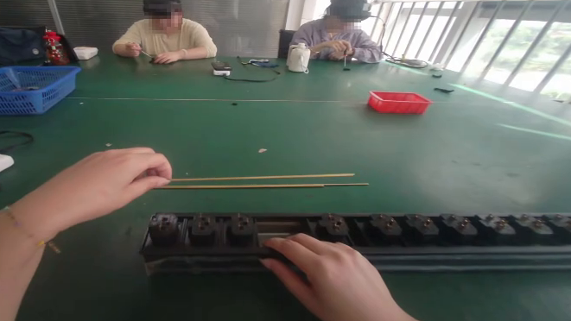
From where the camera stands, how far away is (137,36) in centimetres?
130.1

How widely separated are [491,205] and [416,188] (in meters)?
0.28

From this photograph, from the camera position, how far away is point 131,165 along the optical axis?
22.8 cm

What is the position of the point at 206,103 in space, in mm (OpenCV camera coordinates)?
(-241, -230, 780)

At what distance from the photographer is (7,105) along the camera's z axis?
1.814ft

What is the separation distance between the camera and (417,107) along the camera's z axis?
0.88 metres

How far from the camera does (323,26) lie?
1.46 m

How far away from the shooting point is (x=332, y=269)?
0.28 metres

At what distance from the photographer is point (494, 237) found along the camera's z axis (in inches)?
46.76

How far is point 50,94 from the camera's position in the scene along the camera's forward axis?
0.60 m

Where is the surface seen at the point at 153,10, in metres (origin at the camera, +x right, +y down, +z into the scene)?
(-0.662, -1.005, 1.101)

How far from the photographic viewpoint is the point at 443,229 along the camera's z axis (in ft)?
3.77

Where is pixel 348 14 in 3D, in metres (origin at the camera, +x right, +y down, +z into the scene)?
(0.327, -0.976, 1.283)

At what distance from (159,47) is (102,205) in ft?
5.33

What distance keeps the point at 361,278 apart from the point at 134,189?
0.22 m
